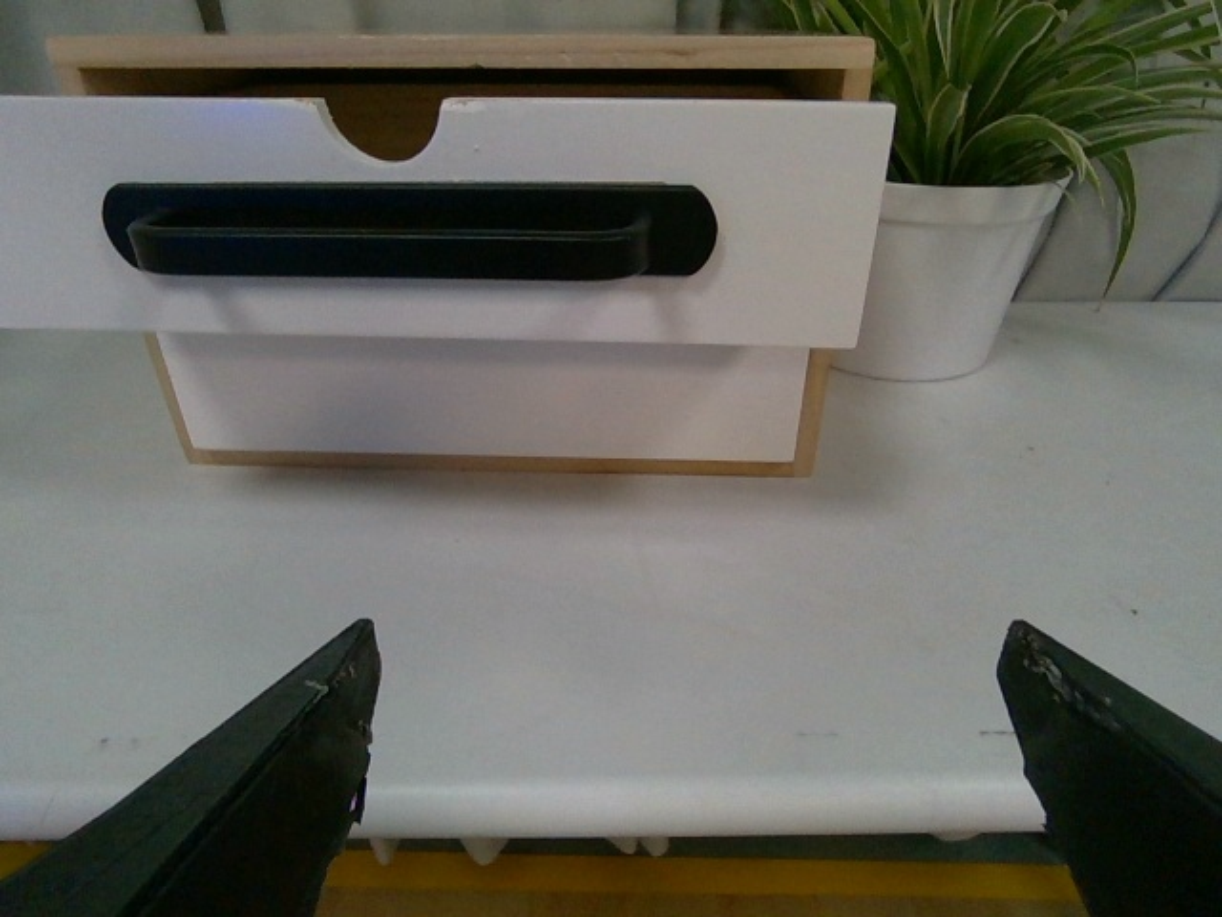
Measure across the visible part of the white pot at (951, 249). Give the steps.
Actual span ≈ 13.2 cm
Edge pixels: (919, 379), (973, 188)
Span in the image = √((973 - 919)² + (379 - 188)²) = 198 px
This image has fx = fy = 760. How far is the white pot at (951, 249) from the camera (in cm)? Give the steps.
Depth = focal length · actual span / span in the image = 760 · 13.2 / 198 = 50.7 cm
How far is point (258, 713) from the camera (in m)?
0.08
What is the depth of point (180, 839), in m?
0.06
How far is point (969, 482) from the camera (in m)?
0.41
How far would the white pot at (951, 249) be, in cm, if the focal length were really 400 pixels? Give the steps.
Depth = focal length · actual span / span in the image = 400 · 13.2 / 198 = 26.7 cm
